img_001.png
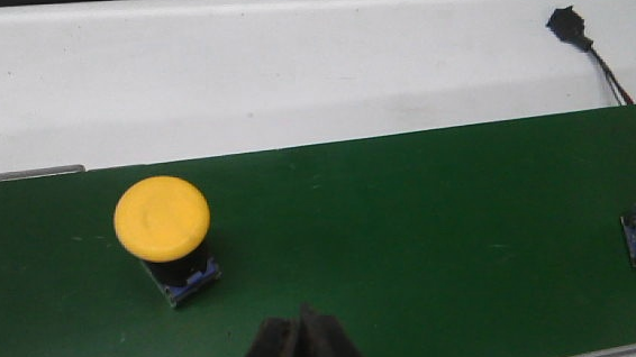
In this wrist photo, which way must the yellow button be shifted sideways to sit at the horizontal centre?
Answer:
right
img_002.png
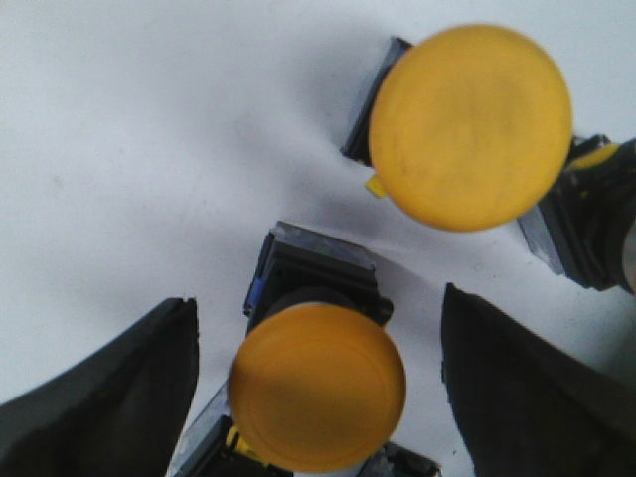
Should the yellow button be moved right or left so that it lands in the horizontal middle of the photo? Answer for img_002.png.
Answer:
left
